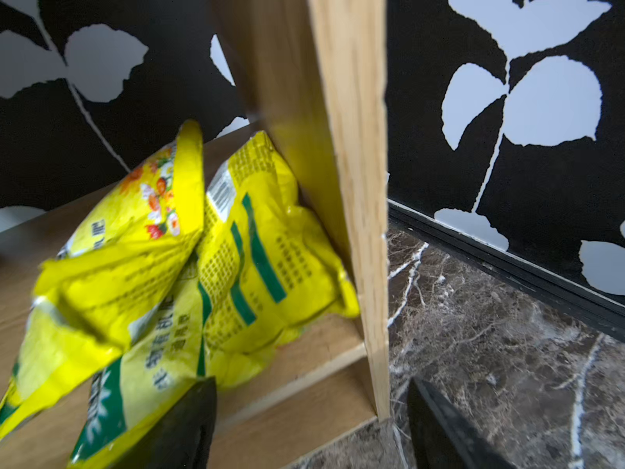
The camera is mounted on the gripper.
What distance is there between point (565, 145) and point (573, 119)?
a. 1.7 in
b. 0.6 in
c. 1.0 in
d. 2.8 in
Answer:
c. 1.0 in
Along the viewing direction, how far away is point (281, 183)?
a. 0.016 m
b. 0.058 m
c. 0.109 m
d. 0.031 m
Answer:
c. 0.109 m
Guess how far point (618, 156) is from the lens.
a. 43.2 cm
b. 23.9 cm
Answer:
b. 23.9 cm
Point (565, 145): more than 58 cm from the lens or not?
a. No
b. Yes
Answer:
a. No
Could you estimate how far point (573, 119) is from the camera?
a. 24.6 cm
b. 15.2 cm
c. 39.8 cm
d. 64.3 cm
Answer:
a. 24.6 cm
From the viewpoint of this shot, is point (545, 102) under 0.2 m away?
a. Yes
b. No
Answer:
b. No
